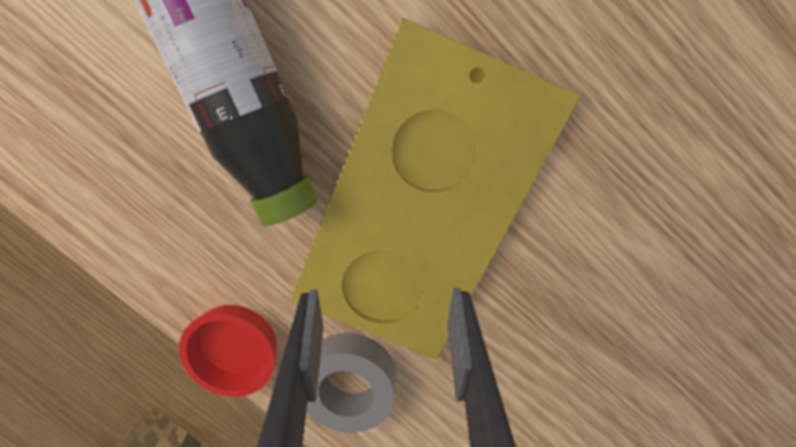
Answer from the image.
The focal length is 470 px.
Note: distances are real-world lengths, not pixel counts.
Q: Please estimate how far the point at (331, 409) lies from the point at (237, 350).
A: 3 inches
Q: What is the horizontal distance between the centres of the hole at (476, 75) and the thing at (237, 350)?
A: 8 inches
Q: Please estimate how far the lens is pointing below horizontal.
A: 67 deg
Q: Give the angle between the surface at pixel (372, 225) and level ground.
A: 0 deg
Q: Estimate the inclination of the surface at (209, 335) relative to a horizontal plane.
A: 1 deg
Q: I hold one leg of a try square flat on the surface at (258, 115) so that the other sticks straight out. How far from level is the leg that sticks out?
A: 53 deg
